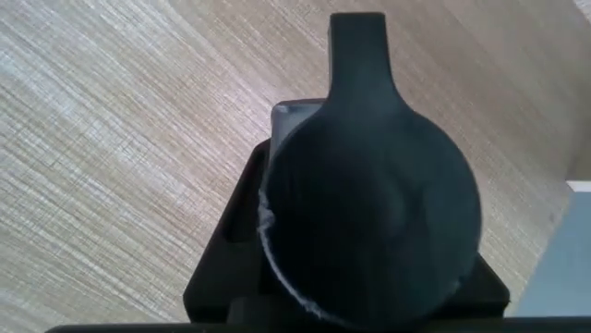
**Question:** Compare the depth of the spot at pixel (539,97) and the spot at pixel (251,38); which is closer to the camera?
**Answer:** The spot at pixel (251,38)

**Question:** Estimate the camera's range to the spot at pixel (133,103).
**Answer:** 184 millimetres

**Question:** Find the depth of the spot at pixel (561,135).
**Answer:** 294 millimetres

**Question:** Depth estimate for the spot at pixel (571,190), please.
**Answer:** 291 millimetres

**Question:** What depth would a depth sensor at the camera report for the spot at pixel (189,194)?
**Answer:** 190 millimetres

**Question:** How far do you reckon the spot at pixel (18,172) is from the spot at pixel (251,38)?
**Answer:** 160 millimetres

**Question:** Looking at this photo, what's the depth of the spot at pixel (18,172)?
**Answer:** 165 millimetres

